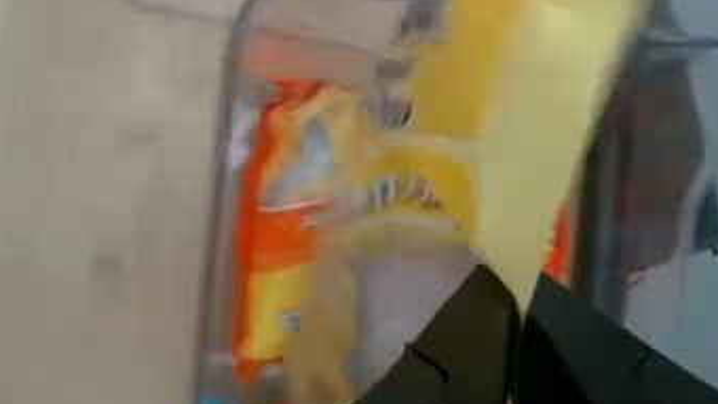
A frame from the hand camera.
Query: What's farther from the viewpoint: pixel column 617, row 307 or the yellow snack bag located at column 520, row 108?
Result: pixel column 617, row 307
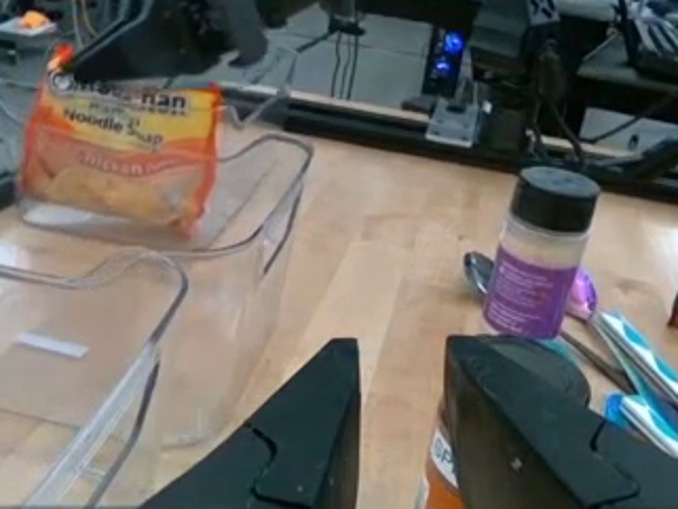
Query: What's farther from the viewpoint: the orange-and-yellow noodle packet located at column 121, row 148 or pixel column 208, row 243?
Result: pixel column 208, row 243
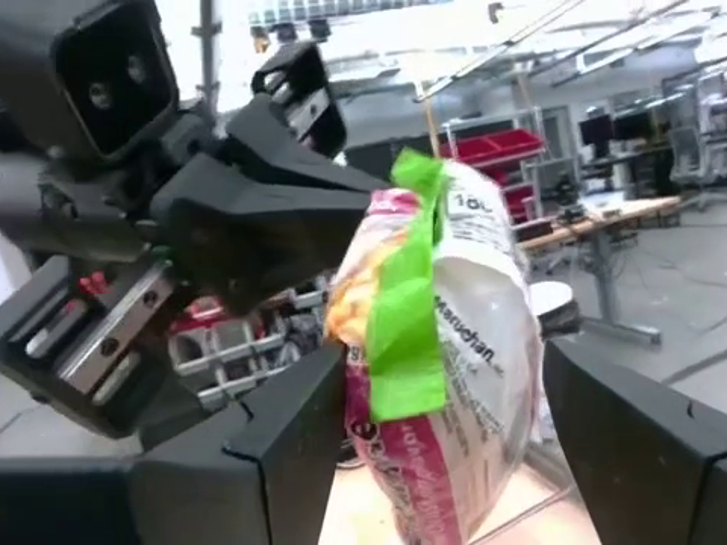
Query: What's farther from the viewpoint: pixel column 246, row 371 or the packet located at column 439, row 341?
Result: pixel column 246, row 371
